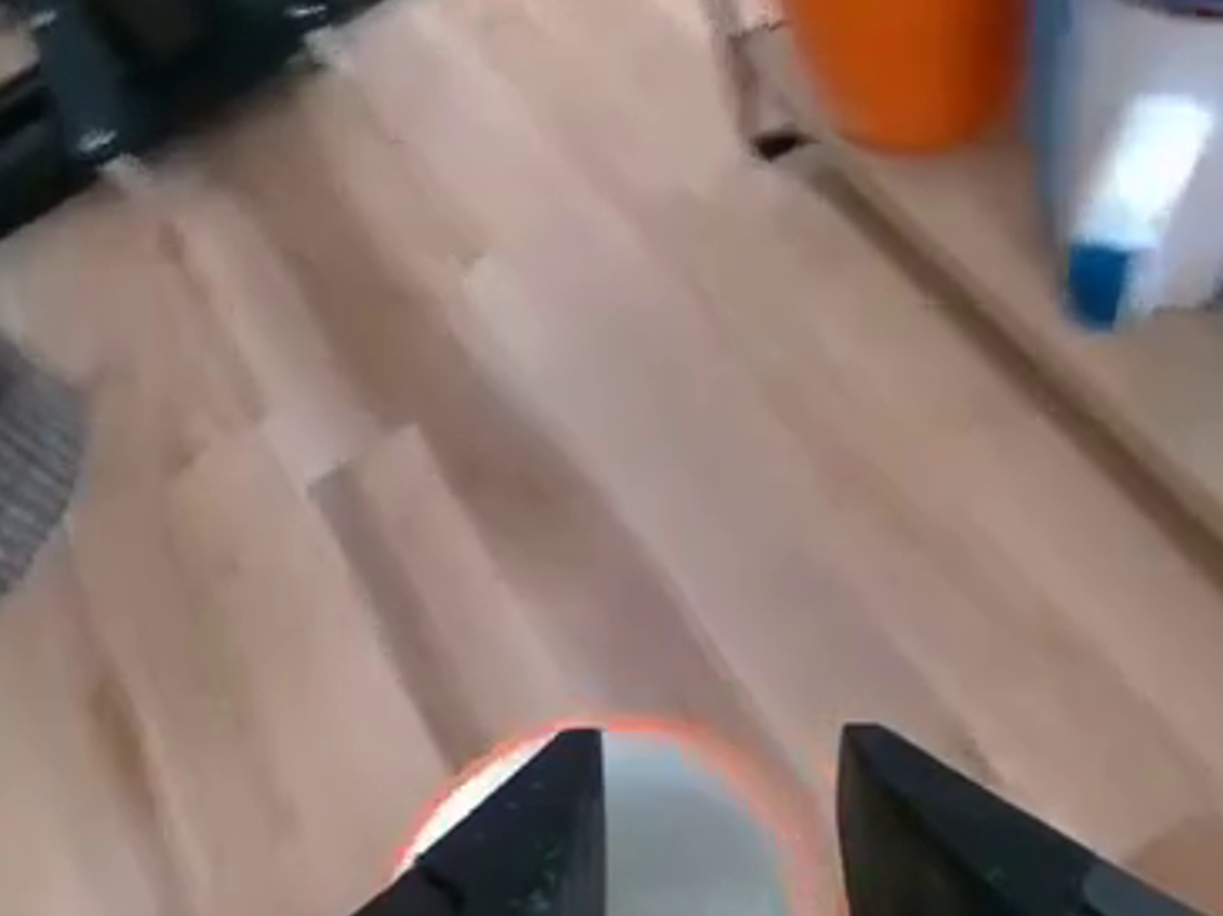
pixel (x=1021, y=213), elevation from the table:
4 cm
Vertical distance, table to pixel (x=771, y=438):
0 cm
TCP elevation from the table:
19 cm
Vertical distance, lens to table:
30 cm
